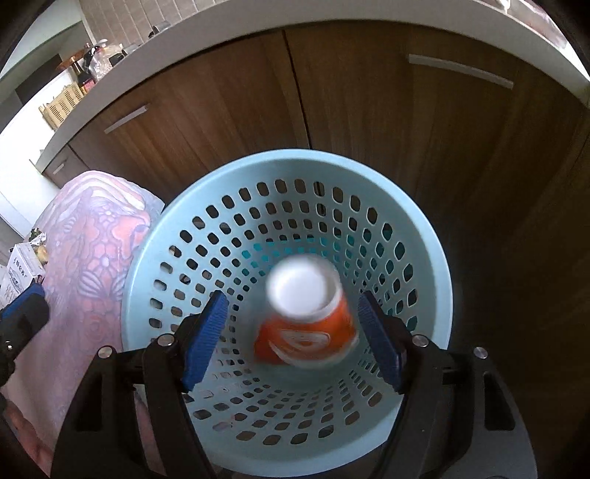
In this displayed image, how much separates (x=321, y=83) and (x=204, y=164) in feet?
0.81

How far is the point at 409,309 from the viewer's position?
0.15 m

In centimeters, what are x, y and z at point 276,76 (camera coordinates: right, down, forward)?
(-2.1, -19.0, 21.4)

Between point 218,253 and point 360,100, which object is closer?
point 360,100

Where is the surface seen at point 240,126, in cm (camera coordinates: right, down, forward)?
(-7.7, -16.1, 28.9)

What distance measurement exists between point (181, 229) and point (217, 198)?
50 mm

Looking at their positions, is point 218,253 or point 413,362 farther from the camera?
point 218,253

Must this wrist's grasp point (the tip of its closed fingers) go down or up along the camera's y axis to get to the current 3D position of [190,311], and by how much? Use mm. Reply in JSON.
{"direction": "down", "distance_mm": 49}

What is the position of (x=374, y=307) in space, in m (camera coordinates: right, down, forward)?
(0.037, 0.031, 0.097)

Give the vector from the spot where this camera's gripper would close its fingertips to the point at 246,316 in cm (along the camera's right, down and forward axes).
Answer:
(-7.3, 7.8, 19.2)

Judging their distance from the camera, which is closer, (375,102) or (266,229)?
(375,102)

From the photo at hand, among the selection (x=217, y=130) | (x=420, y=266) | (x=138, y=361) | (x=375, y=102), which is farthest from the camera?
(x=217, y=130)

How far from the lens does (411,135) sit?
0.810 ft

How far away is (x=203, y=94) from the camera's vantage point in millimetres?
241

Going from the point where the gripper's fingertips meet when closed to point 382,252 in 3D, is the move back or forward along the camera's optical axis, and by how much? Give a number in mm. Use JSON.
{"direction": "forward", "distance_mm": 81}

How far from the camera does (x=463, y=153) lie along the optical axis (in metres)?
0.24

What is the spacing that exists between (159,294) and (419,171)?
0.38m

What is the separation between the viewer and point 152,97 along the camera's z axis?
9.45 inches

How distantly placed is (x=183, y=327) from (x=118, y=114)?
40.6 centimetres

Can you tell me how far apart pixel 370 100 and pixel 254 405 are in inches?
14.30

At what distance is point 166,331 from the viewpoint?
193 mm

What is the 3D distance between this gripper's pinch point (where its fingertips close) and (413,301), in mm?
103

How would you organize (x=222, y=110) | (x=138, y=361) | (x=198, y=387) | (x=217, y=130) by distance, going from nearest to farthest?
(x=138, y=361) → (x=198, y=387) → (x=222, y=110) → (x=217, y=130)

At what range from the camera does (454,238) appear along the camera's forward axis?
40.4cm

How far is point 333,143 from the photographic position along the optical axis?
292 mm

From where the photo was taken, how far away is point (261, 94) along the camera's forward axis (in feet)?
0.79

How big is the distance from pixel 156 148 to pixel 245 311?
0.33 meters
